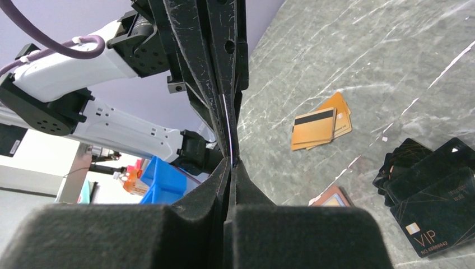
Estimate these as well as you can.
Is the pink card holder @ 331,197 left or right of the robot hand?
Right, judging by the image.
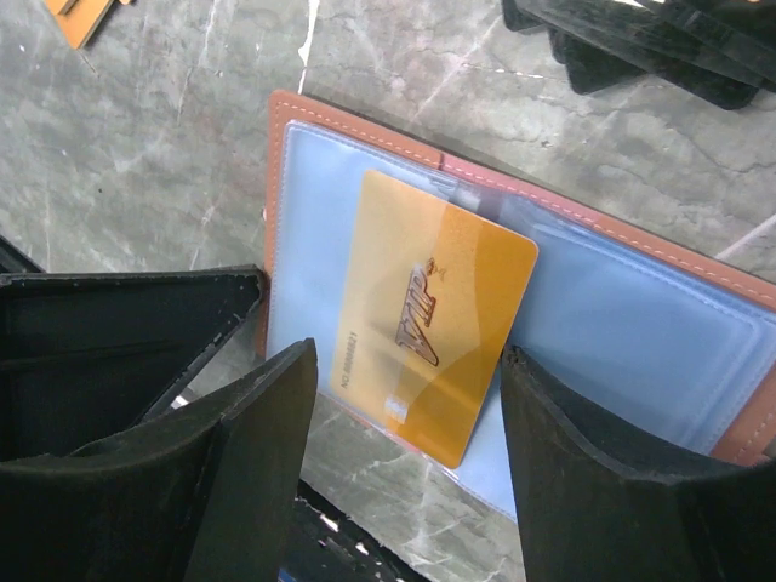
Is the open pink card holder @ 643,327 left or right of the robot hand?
Right, judging by the image.
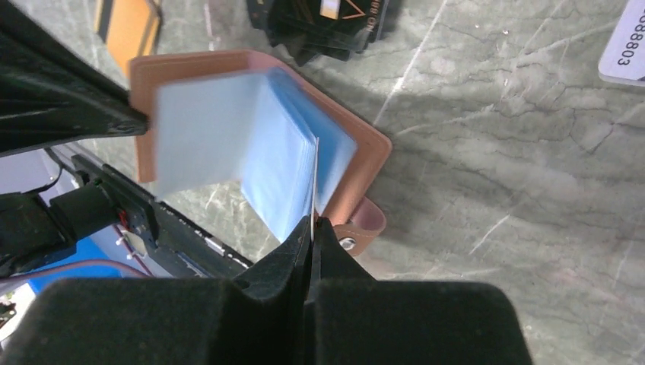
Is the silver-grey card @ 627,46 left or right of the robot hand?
Right, judging by the image.
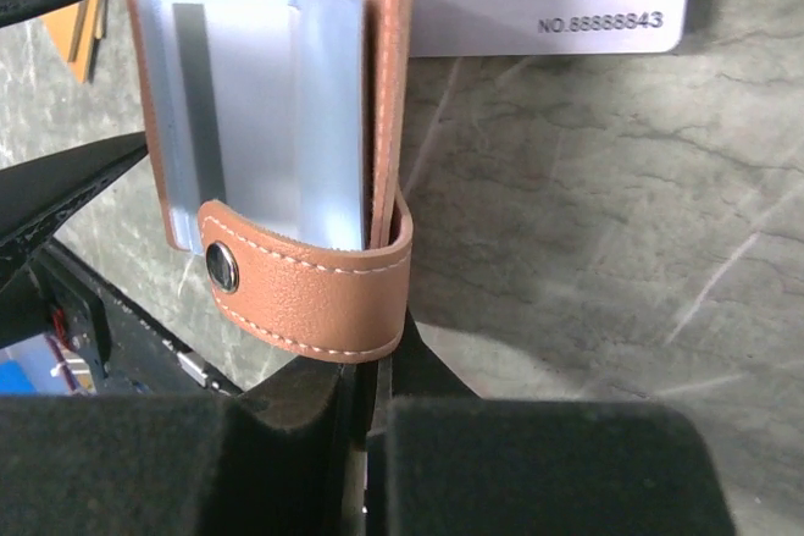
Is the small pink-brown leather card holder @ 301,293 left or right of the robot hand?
Left, judging by the image.
